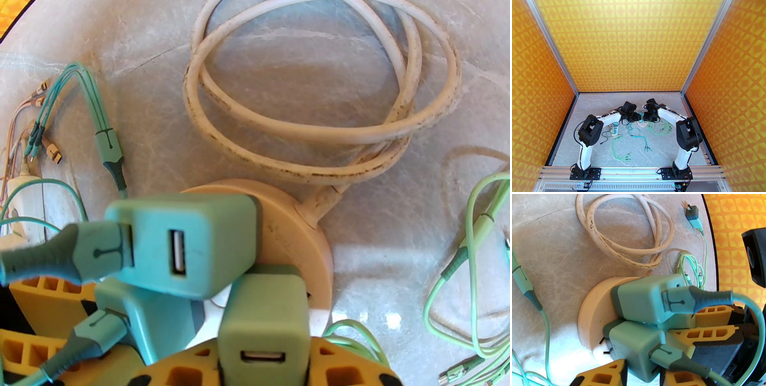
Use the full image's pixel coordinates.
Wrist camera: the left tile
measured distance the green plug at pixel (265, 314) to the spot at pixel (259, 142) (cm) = 9
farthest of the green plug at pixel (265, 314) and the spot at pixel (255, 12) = spot at pixel (255, 12)
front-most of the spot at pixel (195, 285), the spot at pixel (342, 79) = spot at pixel (195, 285)
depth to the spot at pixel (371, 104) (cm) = 11
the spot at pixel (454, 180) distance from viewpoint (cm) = 11
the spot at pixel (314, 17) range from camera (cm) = 11
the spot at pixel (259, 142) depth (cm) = 13
